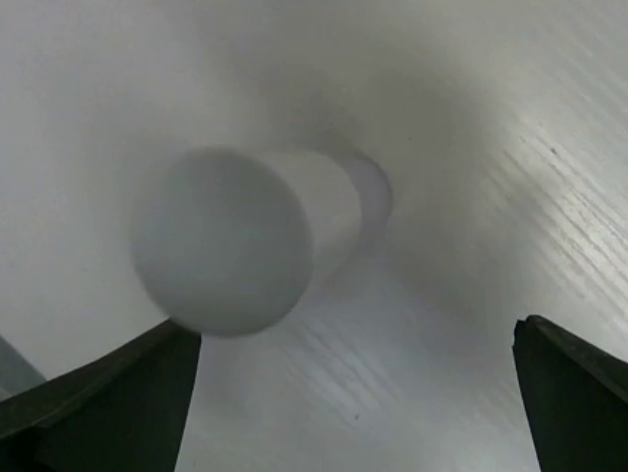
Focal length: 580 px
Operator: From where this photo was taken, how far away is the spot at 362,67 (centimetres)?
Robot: About 19.2 cm
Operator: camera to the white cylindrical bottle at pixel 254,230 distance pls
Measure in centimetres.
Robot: About 9.4 cm
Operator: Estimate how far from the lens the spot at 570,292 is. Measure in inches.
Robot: About 7.4 in
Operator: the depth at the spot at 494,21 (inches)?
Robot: About 7.1 in
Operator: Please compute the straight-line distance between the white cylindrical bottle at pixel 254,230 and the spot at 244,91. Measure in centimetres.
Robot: About 12.0 cm
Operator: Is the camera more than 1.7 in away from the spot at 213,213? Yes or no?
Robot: Yes
